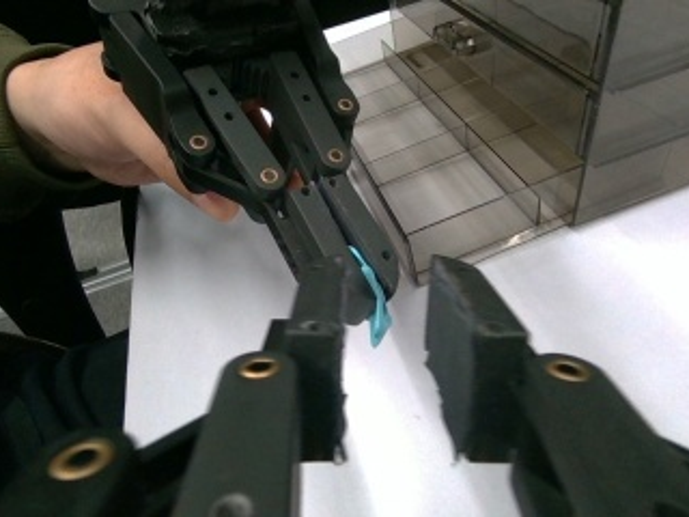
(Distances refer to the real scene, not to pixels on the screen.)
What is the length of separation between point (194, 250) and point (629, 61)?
22.3 centimetres

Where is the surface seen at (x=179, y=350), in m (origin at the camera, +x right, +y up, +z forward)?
(-0.078, -0.043, 0.221)

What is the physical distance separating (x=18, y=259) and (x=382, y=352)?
29.9cm

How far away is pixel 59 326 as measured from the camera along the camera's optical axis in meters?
0.392

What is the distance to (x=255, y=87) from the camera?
0.544 ft

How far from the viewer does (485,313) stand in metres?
0.074

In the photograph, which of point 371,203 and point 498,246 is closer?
point 498,246

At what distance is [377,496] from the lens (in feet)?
0.527

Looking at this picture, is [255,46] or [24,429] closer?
[255,46]

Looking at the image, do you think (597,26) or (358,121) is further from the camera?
(358,121)

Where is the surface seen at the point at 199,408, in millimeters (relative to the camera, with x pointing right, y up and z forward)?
(-62, -64, 198)

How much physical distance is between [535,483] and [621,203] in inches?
7.67

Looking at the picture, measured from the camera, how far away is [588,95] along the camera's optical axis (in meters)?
0.177

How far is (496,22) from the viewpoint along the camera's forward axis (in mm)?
220

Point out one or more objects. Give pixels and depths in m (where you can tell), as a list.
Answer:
- smoky clear drawer cabinet (638,98)
- small thin blue strip (377,315): 0.133 m

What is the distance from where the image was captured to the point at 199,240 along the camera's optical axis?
27.3 cm

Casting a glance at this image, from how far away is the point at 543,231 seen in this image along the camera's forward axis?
0.223 meters

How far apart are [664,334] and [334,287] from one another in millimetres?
156
